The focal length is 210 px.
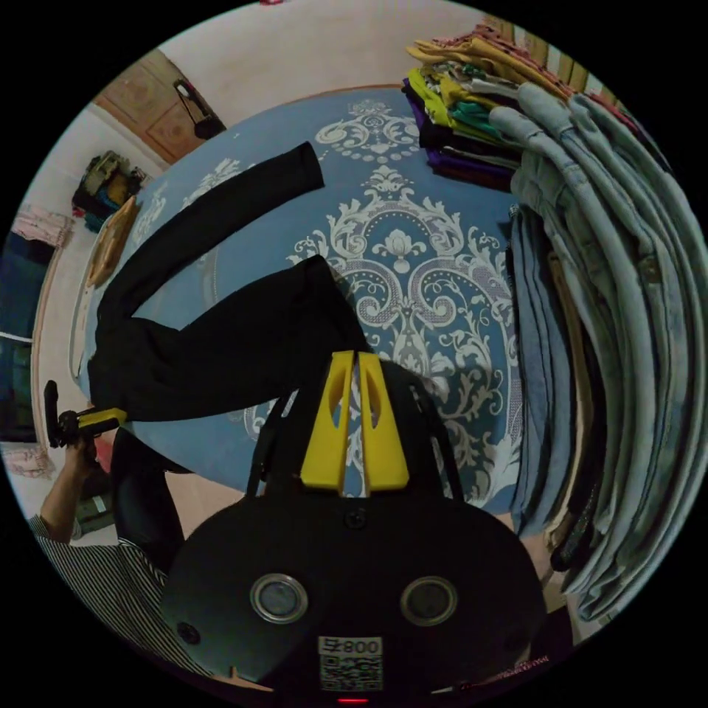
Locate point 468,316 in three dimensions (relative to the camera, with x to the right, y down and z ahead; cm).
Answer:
(14.4, -5.5, 23.1)

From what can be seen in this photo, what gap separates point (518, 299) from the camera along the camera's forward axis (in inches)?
7.42

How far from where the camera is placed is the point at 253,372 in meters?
0.27

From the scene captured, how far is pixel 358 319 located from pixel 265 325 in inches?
4.91

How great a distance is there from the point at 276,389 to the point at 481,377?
0.848ft

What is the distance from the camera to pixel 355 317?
0.25 meters

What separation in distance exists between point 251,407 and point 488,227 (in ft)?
1.43

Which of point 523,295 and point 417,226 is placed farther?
point 417,226

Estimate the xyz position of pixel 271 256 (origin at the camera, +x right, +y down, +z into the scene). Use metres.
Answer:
(-0.126, -0.163, 0.288)

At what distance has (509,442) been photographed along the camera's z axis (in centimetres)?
20.6

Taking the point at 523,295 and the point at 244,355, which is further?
the point at 244,355

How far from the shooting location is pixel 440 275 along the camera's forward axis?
0.790 ft

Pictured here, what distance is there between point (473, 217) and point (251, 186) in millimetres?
429

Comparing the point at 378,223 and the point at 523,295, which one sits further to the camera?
the point at 378,223

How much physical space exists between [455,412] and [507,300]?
6.44 inches

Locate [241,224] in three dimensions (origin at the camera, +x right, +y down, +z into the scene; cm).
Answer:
(-20.8, -25.5, 30.9)

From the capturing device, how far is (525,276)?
0.571 ft

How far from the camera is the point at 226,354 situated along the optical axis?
0.28 m

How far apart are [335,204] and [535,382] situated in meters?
0.37

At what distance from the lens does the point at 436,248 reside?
242 mm

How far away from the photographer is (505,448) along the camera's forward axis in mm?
206
